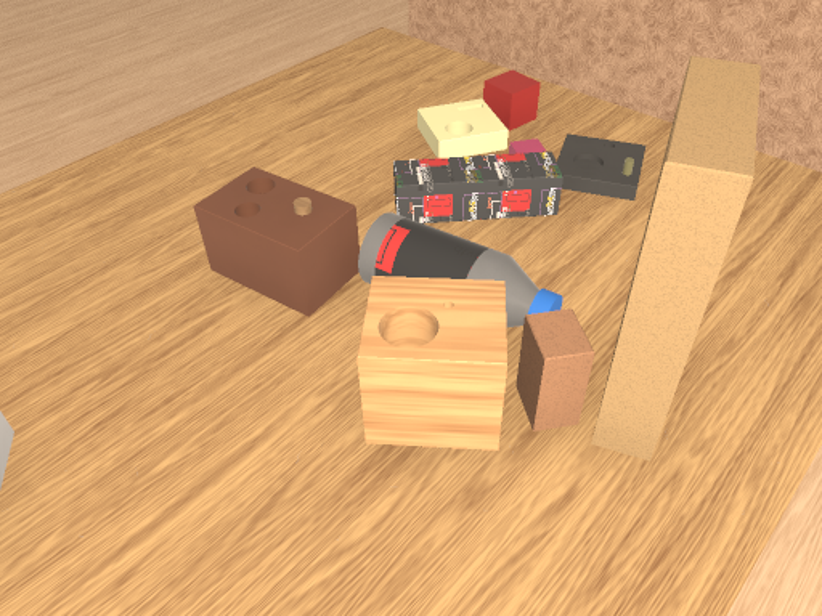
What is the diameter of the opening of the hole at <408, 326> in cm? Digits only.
3.4
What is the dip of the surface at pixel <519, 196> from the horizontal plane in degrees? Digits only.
90
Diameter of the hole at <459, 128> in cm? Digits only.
2.7
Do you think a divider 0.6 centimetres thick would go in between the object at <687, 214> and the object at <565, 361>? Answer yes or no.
Yes.
